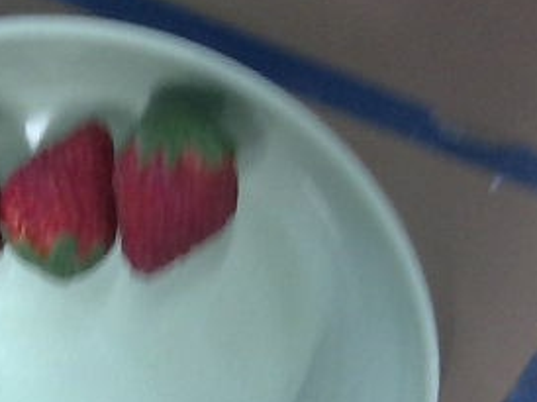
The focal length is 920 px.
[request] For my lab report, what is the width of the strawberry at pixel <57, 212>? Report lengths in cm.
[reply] approx. 2.7 cm
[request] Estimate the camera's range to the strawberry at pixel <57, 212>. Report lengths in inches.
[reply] approx. 8.5 in
